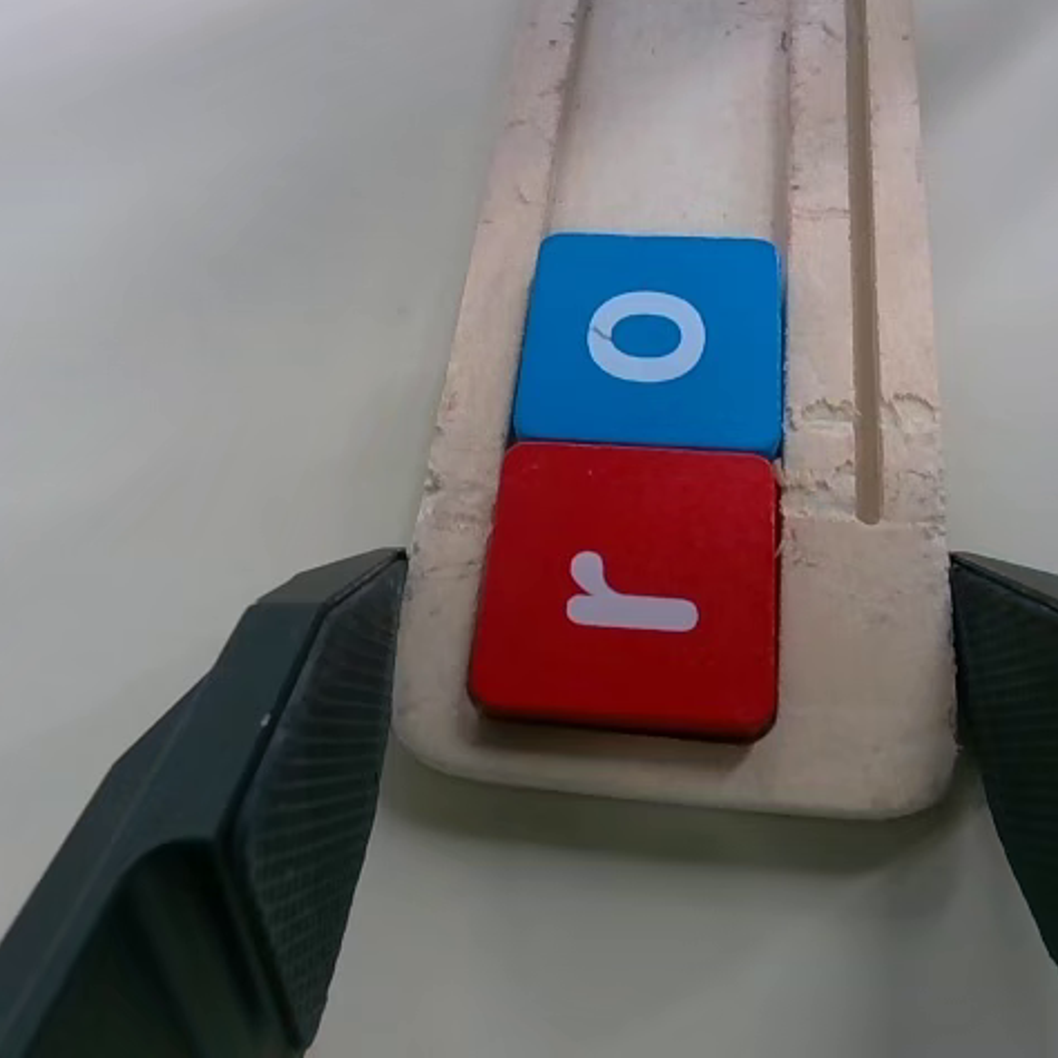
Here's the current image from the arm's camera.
how wide the blue block is?
=> about 3.2cm
Compute the depth of the blue block in camera coordinates.
=> about 10.8cm
